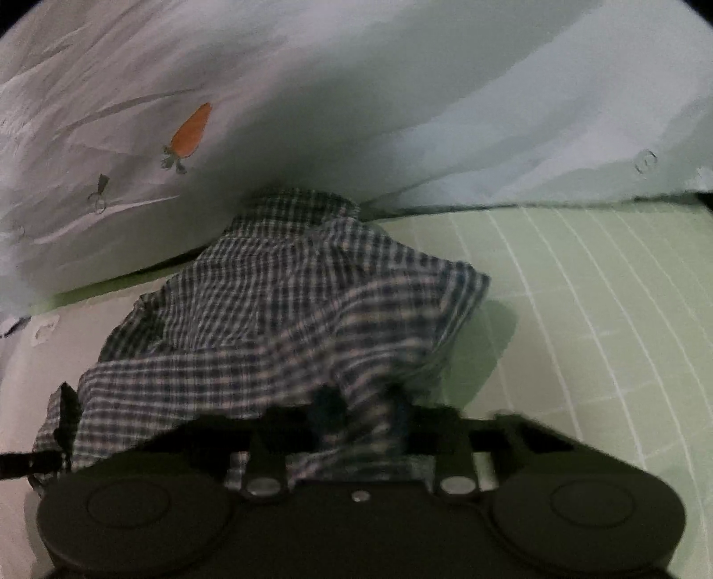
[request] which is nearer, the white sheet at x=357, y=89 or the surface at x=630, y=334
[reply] The surface at x=630, y=334.
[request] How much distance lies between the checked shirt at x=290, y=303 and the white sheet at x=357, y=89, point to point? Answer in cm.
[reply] Around 17.7 cm.
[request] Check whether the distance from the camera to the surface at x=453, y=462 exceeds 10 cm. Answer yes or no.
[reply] No.
